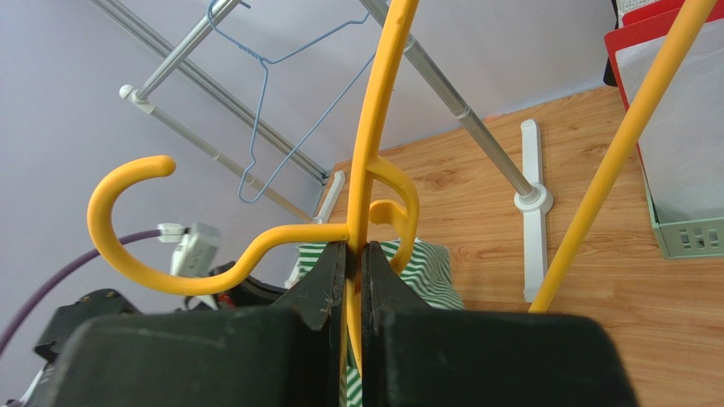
What's the camera's distance to pixel (546,239)? Answer: 589 millimeters
Is pixel (104,293) at a shallower depth than pixel (352,39)? Answer: yes
Depth to pixel (73,245), please. Answer: 742 millimeters
What distance is pixel (538,125) from the camera at? Answer: 732 millimeters
Camera distance of pixel (464,47)? Answer: 720 millimeters
Looking at this photo, what's the depth of pixel (522,141)? Answer: 740 millimeters
